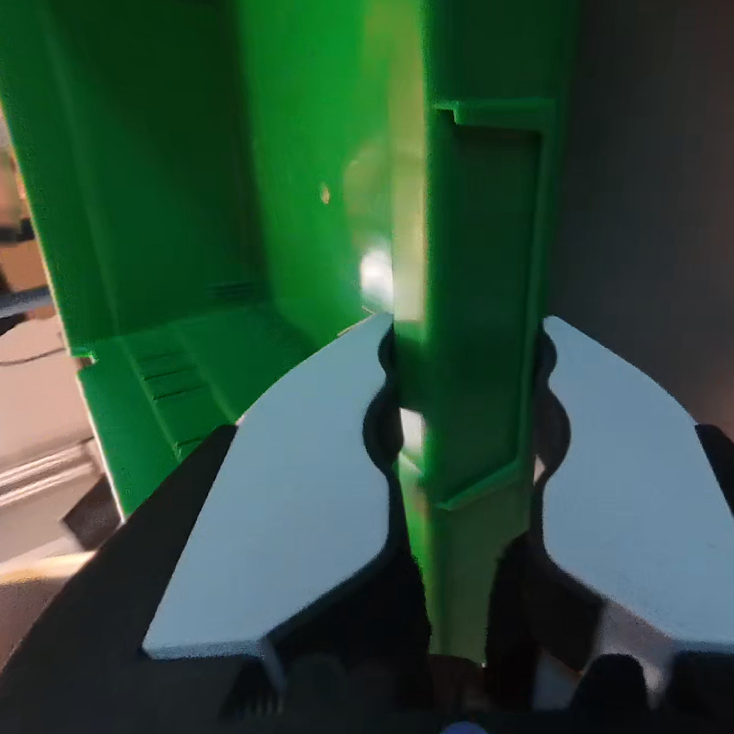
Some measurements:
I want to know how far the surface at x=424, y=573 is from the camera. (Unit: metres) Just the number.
0.135
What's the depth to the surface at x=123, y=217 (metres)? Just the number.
0.337
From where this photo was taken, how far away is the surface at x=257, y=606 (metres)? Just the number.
0.070
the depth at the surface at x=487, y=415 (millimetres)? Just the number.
119
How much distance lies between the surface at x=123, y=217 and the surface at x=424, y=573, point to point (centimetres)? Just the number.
27.7
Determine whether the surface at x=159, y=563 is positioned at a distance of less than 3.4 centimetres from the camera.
No.
